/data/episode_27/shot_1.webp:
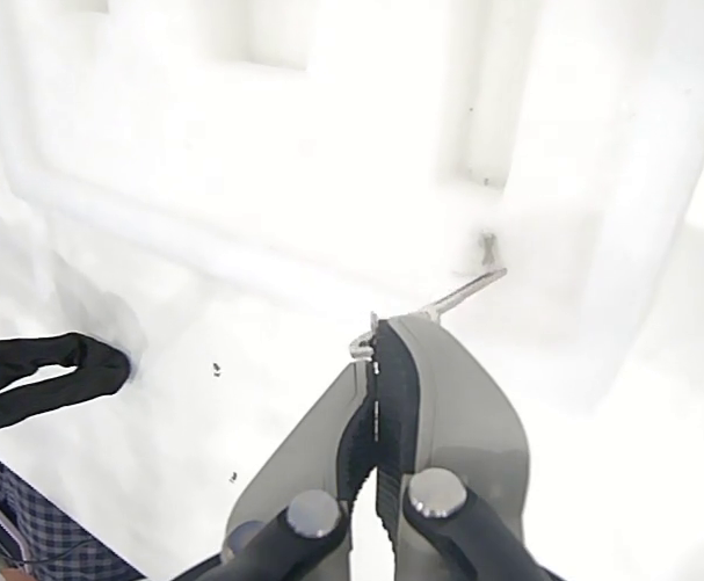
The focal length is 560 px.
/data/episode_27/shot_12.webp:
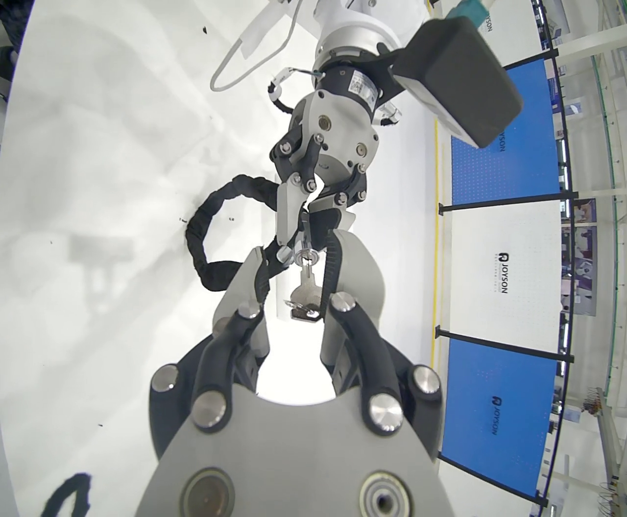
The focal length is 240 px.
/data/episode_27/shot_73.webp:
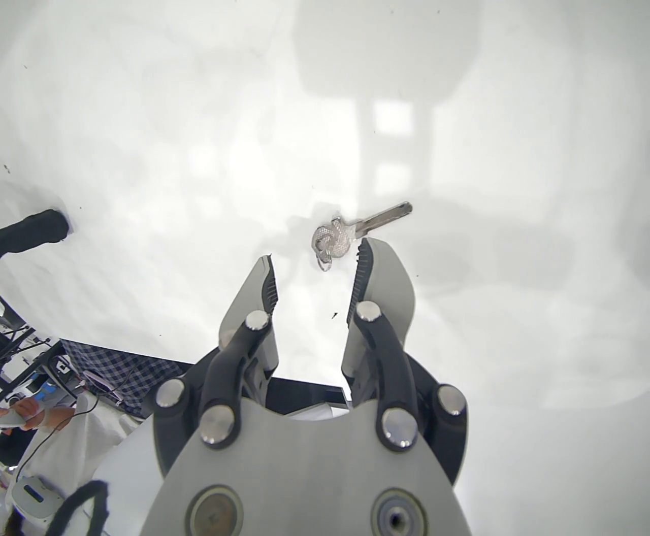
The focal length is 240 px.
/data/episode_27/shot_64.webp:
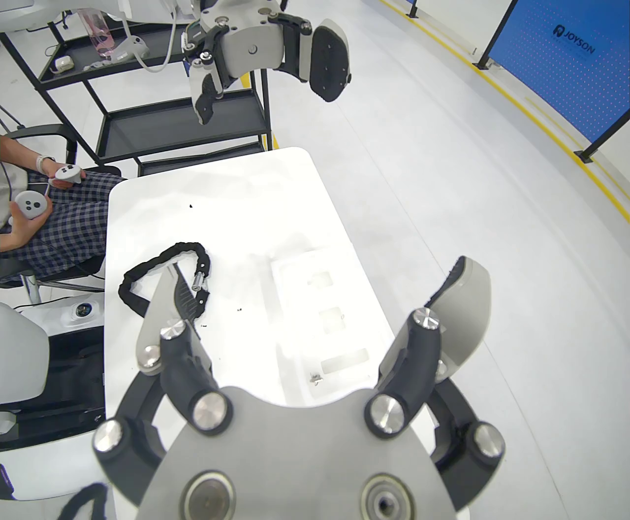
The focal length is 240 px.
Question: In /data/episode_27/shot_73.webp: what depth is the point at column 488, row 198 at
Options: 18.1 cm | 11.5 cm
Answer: 11.5 cm

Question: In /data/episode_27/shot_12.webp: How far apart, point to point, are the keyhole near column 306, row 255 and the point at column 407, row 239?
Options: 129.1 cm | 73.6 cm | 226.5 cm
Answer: 226.5 cm

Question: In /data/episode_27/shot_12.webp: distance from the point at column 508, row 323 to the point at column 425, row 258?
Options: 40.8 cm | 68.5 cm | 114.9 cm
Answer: 114.9 cm

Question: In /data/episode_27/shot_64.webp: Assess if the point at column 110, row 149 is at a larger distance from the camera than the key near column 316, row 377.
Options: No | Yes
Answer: Yes

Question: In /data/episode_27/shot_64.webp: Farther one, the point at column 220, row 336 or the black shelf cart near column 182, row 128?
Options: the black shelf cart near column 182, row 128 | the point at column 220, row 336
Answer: the black shelf cart near column 182, row 128

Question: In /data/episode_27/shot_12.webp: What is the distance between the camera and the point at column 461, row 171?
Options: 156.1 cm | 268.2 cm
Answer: 268.2 cm

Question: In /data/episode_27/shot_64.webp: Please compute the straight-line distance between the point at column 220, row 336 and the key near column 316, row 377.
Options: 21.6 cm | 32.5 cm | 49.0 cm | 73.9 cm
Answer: 21.6 cm

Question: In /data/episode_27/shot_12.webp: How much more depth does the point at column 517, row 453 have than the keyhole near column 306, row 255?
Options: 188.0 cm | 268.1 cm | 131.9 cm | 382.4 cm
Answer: 188.0 cm

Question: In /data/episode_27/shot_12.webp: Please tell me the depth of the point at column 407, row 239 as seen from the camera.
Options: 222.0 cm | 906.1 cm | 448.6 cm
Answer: 222.0 cm

